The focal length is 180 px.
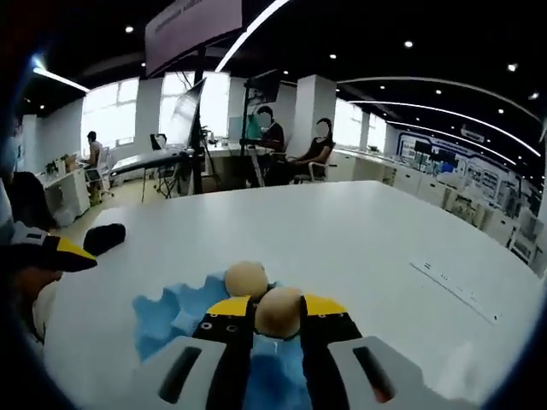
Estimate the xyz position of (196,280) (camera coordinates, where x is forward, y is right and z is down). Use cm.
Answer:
(19.8, -10.0, 8.6)

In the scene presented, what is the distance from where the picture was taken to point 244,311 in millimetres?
81

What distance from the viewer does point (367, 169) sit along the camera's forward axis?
9.765 ft

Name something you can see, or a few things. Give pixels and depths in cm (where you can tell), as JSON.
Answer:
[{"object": "blue egg tray", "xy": [175, 314]}, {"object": "seated egg", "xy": [246, 278], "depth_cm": 15.1}]

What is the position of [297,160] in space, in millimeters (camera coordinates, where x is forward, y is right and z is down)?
(2348, 287, -699)

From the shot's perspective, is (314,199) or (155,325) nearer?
(155,325)

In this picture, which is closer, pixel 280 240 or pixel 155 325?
pixel 155 325

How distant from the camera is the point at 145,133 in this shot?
3.228 metres

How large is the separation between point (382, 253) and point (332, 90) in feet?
15.858

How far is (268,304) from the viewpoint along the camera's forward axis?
0.124 meters

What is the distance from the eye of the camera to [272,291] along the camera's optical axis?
0.135 meters

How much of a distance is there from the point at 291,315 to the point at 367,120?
7.242m

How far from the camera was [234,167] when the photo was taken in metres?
2.430

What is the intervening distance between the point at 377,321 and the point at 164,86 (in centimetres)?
507.3

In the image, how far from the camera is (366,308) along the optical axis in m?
0.171

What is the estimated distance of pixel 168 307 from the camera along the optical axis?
0.434 feet

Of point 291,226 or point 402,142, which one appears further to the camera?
point 402,142

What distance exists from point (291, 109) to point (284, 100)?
1.167ft
